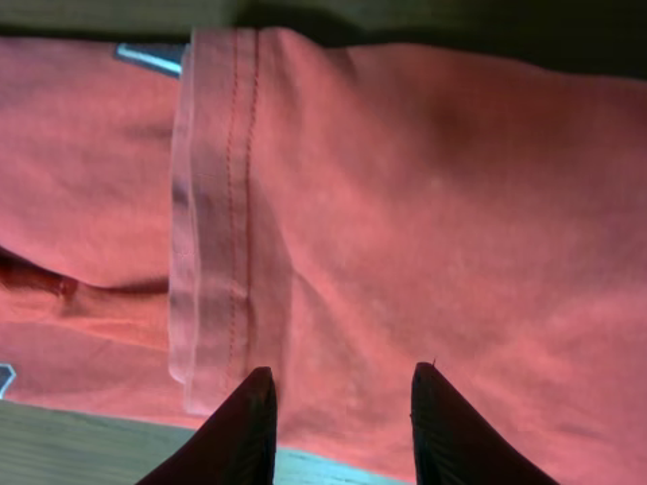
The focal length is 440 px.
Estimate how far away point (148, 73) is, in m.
0.157
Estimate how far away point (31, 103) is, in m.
0.165
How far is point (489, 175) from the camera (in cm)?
14.8
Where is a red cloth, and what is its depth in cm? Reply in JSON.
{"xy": [489, 216], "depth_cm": 15.1}
